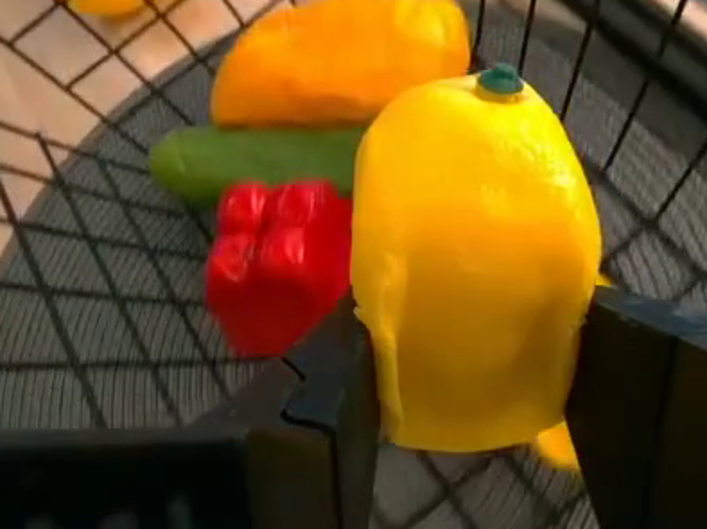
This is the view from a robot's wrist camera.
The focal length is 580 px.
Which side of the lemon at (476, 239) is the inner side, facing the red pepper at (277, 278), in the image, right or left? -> Left
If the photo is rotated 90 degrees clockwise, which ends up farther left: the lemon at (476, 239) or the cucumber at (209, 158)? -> The lemon
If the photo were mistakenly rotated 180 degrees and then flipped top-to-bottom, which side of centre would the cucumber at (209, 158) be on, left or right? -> Right
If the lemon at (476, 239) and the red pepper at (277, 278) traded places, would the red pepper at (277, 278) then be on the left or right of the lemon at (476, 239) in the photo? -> Right
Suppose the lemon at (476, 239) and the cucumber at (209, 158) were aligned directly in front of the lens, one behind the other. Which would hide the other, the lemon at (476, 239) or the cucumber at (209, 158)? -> The lemon
